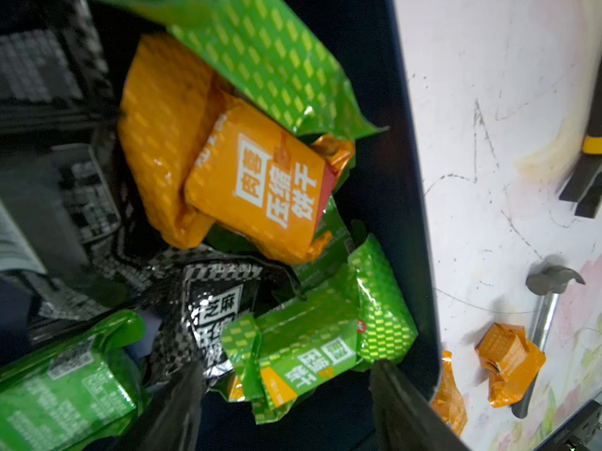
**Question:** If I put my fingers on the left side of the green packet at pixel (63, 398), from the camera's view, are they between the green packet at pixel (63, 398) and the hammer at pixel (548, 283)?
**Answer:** No

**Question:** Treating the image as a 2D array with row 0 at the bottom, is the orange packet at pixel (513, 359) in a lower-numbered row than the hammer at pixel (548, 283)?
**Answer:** Yes

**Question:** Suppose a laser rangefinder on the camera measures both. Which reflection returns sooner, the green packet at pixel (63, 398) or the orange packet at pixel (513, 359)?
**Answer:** The green packet

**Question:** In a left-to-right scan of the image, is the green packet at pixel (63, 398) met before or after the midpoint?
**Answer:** Before

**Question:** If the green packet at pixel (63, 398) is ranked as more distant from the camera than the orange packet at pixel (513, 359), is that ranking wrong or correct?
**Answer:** Wrong

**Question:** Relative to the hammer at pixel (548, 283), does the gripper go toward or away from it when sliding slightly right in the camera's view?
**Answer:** Toward

